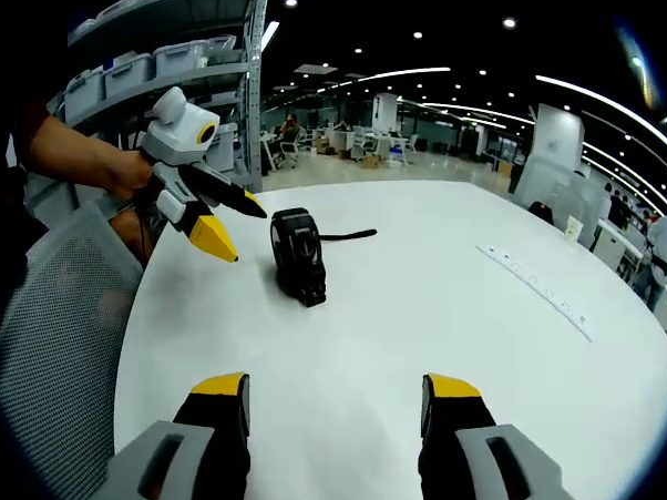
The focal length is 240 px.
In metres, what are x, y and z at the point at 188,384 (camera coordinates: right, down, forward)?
(-0.132, 0.119, 0.157)

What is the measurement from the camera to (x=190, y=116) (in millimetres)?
177

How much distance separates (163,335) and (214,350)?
0.242 feet

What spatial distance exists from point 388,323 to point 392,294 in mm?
49

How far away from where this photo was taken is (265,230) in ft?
1.382

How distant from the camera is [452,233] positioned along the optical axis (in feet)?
1.442

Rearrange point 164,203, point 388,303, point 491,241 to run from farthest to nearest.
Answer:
point 491,241 → point 388,303 → point 164,203

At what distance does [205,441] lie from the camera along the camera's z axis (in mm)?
45

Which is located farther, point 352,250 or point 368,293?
point 352,250

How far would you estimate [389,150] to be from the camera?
14.554ft

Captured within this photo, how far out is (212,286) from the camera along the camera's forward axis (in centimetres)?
27.9

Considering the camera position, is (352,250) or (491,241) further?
(491,241)

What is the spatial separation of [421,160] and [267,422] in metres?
5.394

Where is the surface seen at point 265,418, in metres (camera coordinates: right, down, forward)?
(-0.054, 0.130, 0.143)

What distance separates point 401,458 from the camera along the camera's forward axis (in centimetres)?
11.5

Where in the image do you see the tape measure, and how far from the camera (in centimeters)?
(299, 252), 24.9 centimeters

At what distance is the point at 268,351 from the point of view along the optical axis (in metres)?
0.201

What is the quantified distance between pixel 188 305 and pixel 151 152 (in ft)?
0.607
